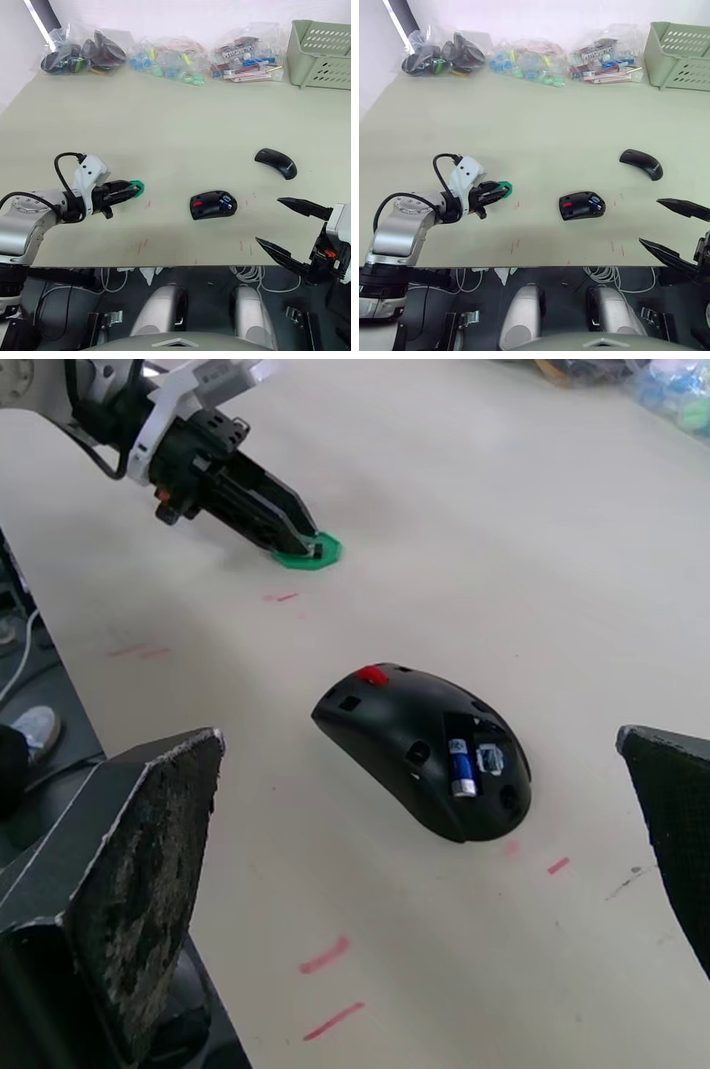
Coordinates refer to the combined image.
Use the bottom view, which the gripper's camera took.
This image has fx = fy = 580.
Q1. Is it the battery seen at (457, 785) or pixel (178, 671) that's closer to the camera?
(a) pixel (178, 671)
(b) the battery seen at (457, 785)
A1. (b)

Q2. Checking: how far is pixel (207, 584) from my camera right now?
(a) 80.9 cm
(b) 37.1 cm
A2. (b)

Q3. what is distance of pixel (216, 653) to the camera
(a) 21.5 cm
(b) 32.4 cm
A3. (b)

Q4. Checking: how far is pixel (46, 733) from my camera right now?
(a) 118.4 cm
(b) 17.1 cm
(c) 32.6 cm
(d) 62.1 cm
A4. (a)

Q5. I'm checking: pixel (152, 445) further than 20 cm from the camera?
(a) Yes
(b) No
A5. (a)

